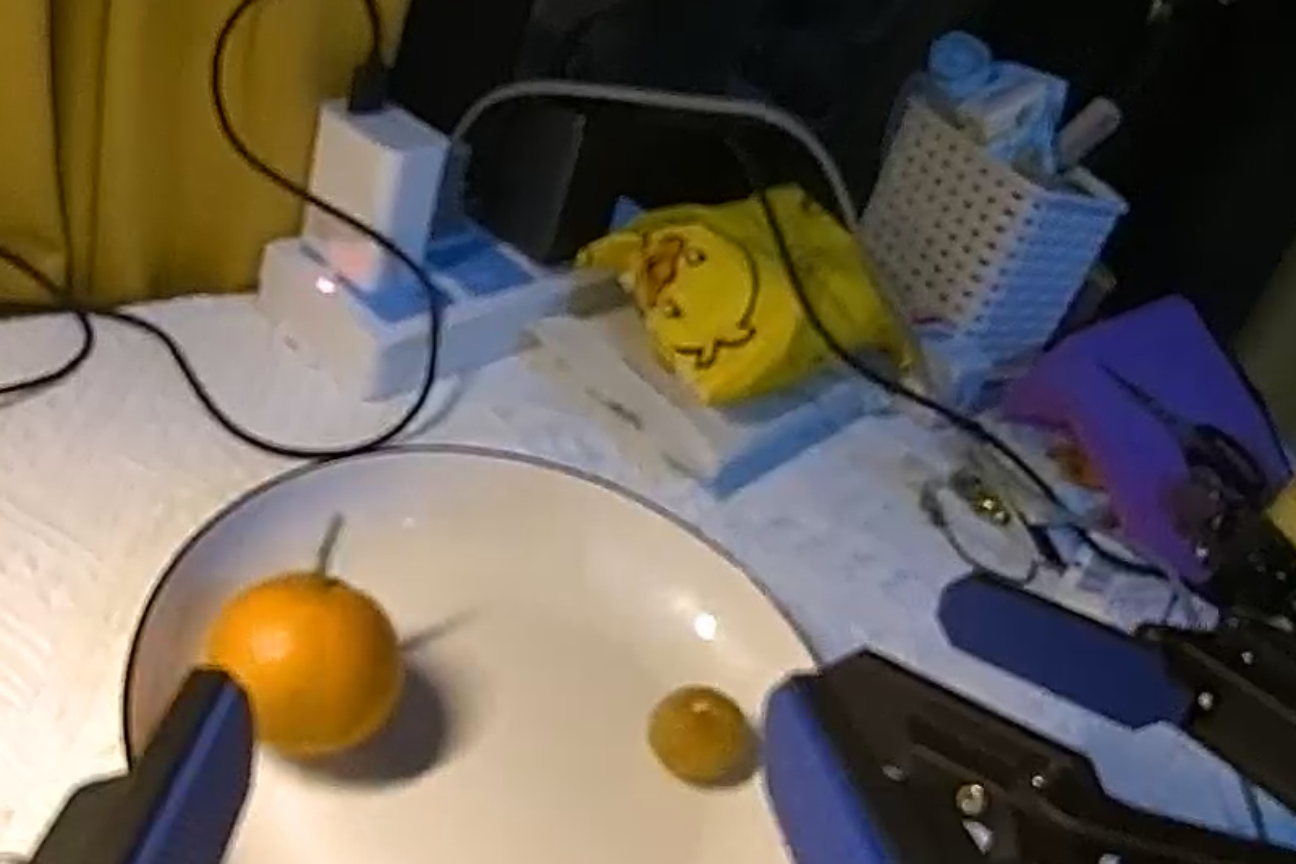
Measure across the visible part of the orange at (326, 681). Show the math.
Actual span ≈ 4.3 cm
Edge pixels: (257, 581), (369, 743)
Span in the image = sqrt((369 - 257)^2 + (743 - 581)^2) = 197 px
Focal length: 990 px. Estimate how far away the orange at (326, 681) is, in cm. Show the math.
Distance from the camera = focal length * actual span / span in the image = 990 * 4.3 / 197 = 21.6 cm
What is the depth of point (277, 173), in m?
0.316
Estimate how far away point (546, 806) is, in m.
0.231
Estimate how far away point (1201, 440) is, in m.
0.408
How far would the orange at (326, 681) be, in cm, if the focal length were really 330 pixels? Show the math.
Distance from the camera = focal length * actual span / span in the image = 330 * 4.3 / 197 = 7.2 cm
